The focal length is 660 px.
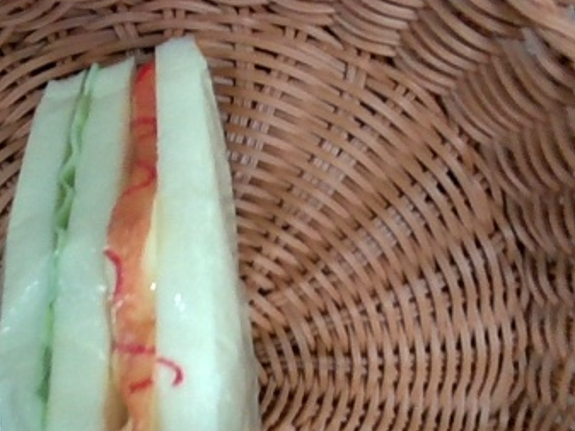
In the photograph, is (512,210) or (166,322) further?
(512,210)

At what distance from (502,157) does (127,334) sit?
11.5 cm

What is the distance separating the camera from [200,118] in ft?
0.52

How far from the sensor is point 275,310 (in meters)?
0.21

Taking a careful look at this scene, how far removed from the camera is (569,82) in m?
0.15

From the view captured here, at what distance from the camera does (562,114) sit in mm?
165

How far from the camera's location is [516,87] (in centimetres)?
16.9

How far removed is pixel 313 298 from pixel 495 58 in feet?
0.28

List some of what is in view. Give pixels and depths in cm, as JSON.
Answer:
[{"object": "sandwich", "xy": [120, 396], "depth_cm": 12.3}, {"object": "basket", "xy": [492, 258], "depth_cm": 20.4}]

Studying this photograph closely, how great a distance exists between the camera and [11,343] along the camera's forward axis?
0.426 feet

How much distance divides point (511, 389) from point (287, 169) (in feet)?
0.34

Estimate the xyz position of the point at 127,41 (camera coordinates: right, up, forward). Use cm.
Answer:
(-4.6, 4.9, 18.9)

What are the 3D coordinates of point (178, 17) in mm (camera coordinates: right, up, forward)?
(-30, 54, 186)

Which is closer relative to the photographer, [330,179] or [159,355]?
[159,355]

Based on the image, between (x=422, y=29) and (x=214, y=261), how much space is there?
79 mm

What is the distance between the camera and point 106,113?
0.16 metres

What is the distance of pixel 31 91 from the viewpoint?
0.640 ft

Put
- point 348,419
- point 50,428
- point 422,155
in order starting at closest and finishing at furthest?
point 50,428, point 422,155, point 348,419
